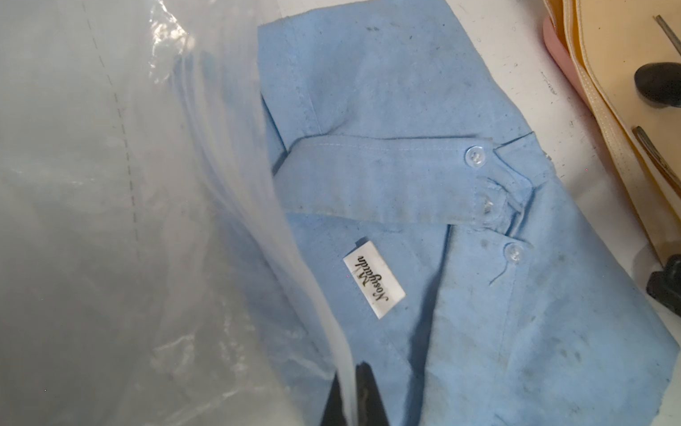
Q: between the point at x=512, y=35 and the point at x=442, y=157 which is further from camera
A: Of the point at x=512, y=35 and the point at x=442, y=157, the one farther from the camera is the point at x=512, y=35.
Q: Work out how far the point at x=58, y=348 is from the point at x=199, y=420.
A: Measured in 3D, the distance from the point at x=58, y=348 to the point at x=199, y=420 is 7.0 centimeters.
Q: Depth to the point at x=472, y=48, please.
A: Measured from the camera, the point at x=472, y=48 is 19.1 centimeters away.
